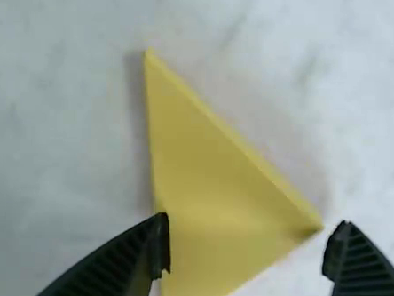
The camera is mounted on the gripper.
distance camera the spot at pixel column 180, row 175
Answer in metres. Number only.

0.127

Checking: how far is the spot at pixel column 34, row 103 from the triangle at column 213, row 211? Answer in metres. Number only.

0.071

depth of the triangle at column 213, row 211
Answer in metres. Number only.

0.131

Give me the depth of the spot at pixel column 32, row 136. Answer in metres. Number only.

0.139

